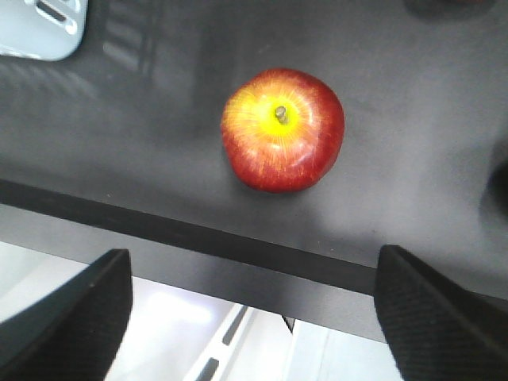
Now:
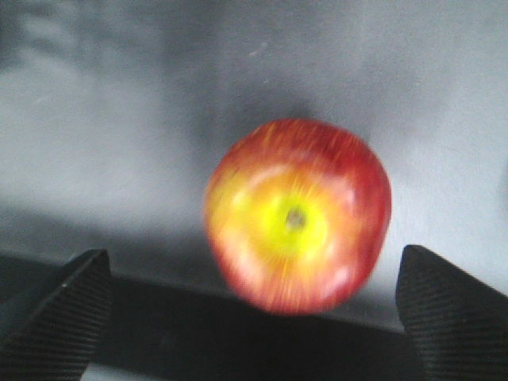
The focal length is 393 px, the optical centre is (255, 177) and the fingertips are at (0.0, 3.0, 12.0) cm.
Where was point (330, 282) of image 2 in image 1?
[301, 153]
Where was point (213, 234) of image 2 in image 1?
[227, 128]
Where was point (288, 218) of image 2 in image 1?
[275, 112]
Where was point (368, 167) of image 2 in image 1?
[326, 89]
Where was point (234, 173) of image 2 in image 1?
[244, 89]
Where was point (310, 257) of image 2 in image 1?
[288, 135]
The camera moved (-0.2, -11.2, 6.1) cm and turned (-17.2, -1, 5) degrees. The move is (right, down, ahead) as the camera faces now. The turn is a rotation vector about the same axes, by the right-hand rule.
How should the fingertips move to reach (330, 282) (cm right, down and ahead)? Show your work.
Same point in image 1: (301, 153)
Lens distortion: small
With the camera's turn undone = (301, 153) rotated by (17.2, 1, -5) degrees = (304, 24)
Shift in y = 24 - 282 = -258 px
Pixels from centre = 24 - 177 = -153 px
Depth = (focal length * move down - pixels from centre * move ahead) / shift = (393 * (-11.2) - (-153) * 6.1) / (-258) = (-4401.6 - (-933.3)) / (-258) = -3468.3 / (-258) = 13.4 cm
Right of the camera = (x - centre x) * depth / focal length = (330 - 255) * 13.4 / 393 = 2.6 cm
Down from the camera = (y - centre y) * depth / focal length = (282 - 177) * 13.4 / 393 = 3.6 cm
From the fingertips = (right, down, depth) - fingertips = (2.6, 3.6, 13.4) - (0.0, 3.0, 12.0) = (2.6, 0.6, 1.4) cm
Between the fingers? maybe
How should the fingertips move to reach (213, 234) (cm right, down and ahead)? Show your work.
Same point in image 1: (227, 128)
Lens distortion: small
With the camera's turn undone = (227, 128) rotated by (17.2, 1, -5) degrees = (222, 2)
Shift in y = 2 - 234 = -232 px
Pixels from centre = 2 - 177 = -175 px
Depth = (focal length * move down - pixels from centre * move ahead) / shift = (393 * (-11.2) - (-175) * 6.1) / (-232) = (-4401.6 - (-1067.5)) / (-232) = -3334.1 / (-232) = 14.4 cm
Right of the camera = (x - centre x) * depth / focal length = (213 - 255) * 14.4 / 393 = -1.5 cm
Down from the camera = (y - centre y) * depth / focal length = (234 - 177) * 14.4 / 393 = 2.1 cm
From the fingertips = (right, down, depth) - fingertips = (-1.5, 2.1, 14.4) - (0.0, 3.0, 12.0) = (-1.5, -0.9, 2.4) cm
Between the fingers? no
